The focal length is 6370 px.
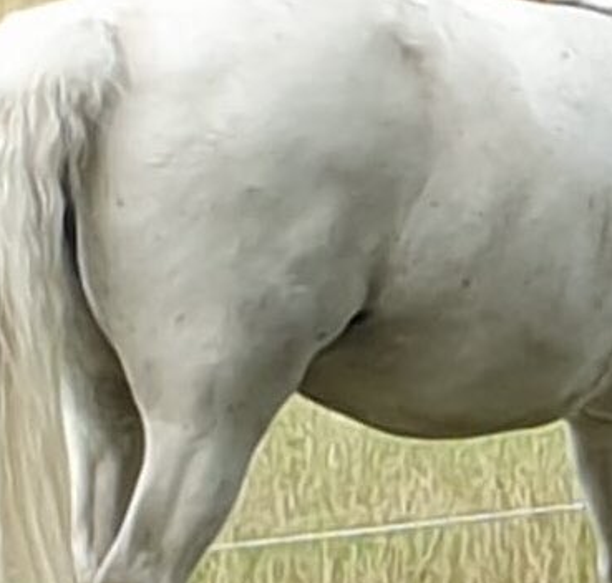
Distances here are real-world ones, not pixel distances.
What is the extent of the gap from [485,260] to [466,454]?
18.5 ft

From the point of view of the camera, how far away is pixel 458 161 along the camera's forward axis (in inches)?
316

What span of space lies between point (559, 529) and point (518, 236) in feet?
11.8

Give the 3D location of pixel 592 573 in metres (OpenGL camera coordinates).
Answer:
(0.51, -0.51, -11.39)

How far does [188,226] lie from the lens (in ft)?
25.1

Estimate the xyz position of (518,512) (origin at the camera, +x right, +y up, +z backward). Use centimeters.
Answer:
(39, -41, -1169)

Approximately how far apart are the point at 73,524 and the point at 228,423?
541 millimetres

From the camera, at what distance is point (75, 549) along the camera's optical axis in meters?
8.23

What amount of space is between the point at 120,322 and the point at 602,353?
3.20 feet

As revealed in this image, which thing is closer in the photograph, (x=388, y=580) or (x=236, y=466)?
(x=236, y=466)

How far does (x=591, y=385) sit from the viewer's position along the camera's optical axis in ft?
28.3

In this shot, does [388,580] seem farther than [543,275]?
Yes

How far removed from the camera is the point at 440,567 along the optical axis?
11.2 metres

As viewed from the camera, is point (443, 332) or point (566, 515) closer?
point (443, 332)

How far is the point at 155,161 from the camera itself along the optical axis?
25.1 ft

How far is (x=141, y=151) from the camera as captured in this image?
7.65 m

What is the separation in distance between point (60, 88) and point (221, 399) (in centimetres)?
45

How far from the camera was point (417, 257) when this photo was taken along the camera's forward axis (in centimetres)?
800

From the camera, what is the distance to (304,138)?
25.5ft

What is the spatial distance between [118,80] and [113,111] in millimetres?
39

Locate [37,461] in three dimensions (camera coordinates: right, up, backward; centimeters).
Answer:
(-32, -20, -760)
